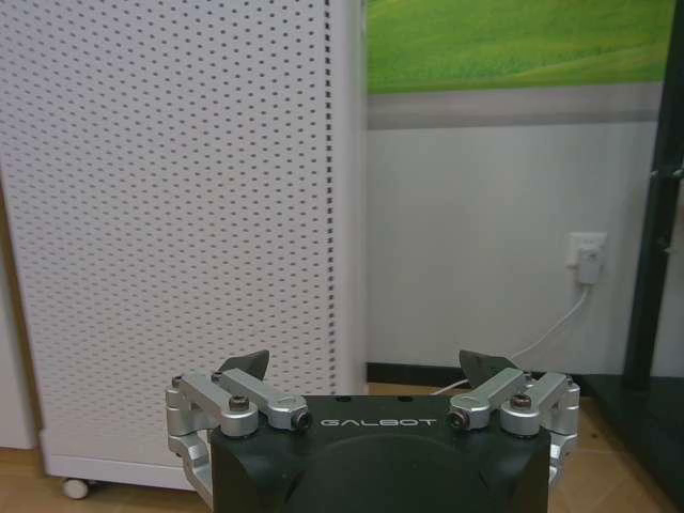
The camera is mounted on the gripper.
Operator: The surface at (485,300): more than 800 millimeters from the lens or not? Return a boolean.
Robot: true
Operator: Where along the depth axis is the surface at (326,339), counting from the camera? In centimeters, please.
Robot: 62.4
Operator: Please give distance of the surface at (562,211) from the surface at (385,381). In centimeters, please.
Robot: 64.2
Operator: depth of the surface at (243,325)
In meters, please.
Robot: 0.638
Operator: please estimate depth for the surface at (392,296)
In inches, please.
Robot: 45.0
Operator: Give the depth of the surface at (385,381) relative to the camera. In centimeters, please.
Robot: 118.2
